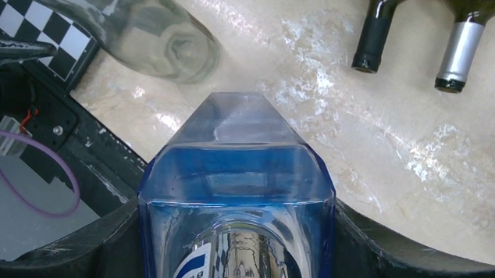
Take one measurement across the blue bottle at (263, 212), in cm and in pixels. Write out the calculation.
Real span ≈ 6.1 cm
Opposite edges: (140, 212), (333, 212)
Span in pixels = 333 - 140 = 193 px
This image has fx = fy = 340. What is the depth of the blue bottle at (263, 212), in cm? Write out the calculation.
Depth = focal length · real span / span in pixels = 340 · 6.1 / 193 = 10.7 cm
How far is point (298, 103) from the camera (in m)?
0.443
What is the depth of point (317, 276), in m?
0.100
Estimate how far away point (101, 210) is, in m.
0.505
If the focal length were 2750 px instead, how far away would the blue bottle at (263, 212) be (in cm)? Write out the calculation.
Depth = focal length · real span / span in pixels = 2750 · 6.1 / 193 = 86.9 cm
